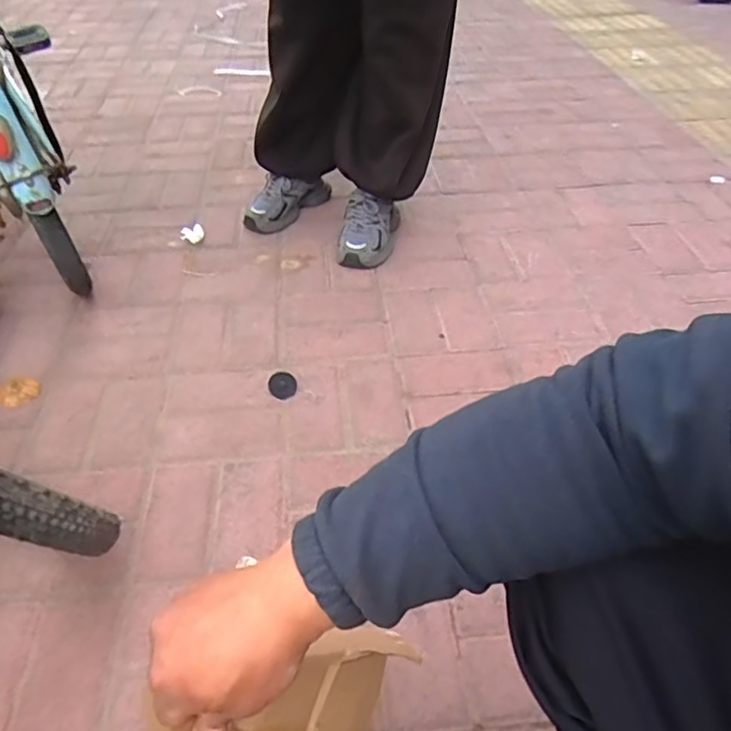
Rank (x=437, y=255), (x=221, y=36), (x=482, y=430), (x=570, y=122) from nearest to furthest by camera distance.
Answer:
1. (x=482, y=430)
2. (x=437, y=255)
3. (x=570, y=122)
4. (x=221, y=36)

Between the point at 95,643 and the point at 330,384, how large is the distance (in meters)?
0.504

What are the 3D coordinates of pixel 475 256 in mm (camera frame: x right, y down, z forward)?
(235, -234, 1295)

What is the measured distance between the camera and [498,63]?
211.1cm

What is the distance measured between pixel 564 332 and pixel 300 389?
1.638 ft

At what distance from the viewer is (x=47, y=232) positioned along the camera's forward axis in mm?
941

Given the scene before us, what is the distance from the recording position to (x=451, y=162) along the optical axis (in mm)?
1604

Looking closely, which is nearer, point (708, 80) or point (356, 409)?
point (356, 409)

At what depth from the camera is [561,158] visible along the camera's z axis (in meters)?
1.610

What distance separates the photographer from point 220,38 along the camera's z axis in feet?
7.465

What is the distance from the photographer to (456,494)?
1.096ft

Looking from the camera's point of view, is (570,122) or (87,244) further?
(570,122)

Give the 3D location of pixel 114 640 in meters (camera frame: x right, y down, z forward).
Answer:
(-0.292, 0.320, 0.705)

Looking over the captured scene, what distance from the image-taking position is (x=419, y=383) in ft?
3.368

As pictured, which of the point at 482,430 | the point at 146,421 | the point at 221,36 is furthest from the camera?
the point at 221,36

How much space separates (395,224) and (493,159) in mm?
452

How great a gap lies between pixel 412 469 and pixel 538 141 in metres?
1.566

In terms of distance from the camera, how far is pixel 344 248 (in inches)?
48.95

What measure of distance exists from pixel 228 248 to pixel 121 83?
3.314ft

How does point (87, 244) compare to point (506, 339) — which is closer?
point (506, 339)

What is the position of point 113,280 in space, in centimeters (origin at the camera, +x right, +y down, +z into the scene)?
(-50.5, -17.0, 121.6)

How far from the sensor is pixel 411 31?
1066 mm

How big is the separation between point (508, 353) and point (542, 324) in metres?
0.114
